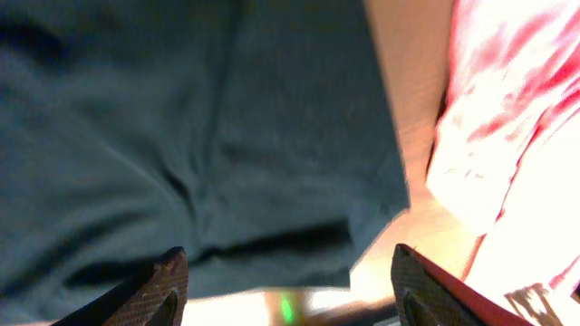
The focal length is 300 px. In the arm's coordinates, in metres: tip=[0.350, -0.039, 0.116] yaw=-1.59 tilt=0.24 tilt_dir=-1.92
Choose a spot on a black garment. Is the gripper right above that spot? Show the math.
Black garment: at (198, 134)
Going straight down, the gripper lands at: (246, 124)
Offset right in the picture ≈ -0.033 m
Offset up in the picture ≈ -0.005 m
Picture right, in the arm's axes = (cos(yaw), sin(yaw)) = (cos(-1.59), sin(-1.59)) = (-0.019, -1.000)
Picture up, in the arm's axes = (-sin(yaw), cos(yaw)) = (1.000, -0.019)
Move = offset right * picture right + offset up * picture up = -0.033 * (-0.019, -1.000) + (-0.005) * (1.000, -0.019) = (-0.004, 0.033) m
Target = tip + move = (0.350, -0.039) + (-0.004, 0.033) = (0.346, -0.006) m
Distance to move = sqrt((-0.004)^2 + 0.033^2) = 0.033 m
Lined up (within 0.02 m)? 0.033 >= 0.02, so no
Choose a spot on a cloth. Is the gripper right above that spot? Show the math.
Cloth: at (504, 176)
Going straight down, the gripper lands at: (246, 124)
Offset right in the picture ≈ 0.240 m
Offset up in the picture ≈ -0.068 m
Picture right, in the arm's axes = (cos(yaw), sin(yaw)) = (cos(-1.59), sin(-1.59)) = (-0.019, -1.000)
Picture up, in the arm's axes = (-sin(yaw), cos(yaw)) = (1.000, -0.019)
Move = offset right * picture right + offset up * picture up = 0.240 * (-0.019, -1.000) + (-0.068) * (1.000, -0.019) = (-0.073, -0.239) m
Target = tip + move = (0.350, -0.039) + (-0.073, -0.239) = (0.277, -0.278) m
Distance to move = sqrt((-0.073)^2 + (-0.239)^2) = 0.250 m
Lined up (within 0.02 m)? 0.250 >= 0.02, so no
